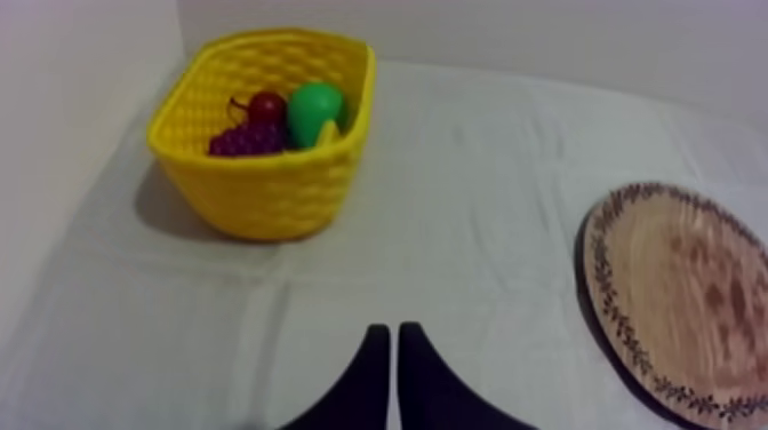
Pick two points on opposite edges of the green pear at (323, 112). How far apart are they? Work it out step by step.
True span ≈ 5.9 cm
Opposite edges: (287, 119), (344, 109)
Span in the image = √((344 − 287)² + (119 − 109)²) = 58 px
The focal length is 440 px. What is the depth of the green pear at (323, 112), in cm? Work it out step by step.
Distance from the camera = focal length × true span ÷ span in the image = 440 × 5.9 ÷ 58 = 44.8 cm
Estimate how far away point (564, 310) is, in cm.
35.1
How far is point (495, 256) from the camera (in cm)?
39.0
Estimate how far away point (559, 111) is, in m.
0.543
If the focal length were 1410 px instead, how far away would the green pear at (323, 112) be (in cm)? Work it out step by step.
Distance from the camera = focal length × true span ÷ span in the image = 1410 × 5.9 ÷ 58 = 143.4 cm
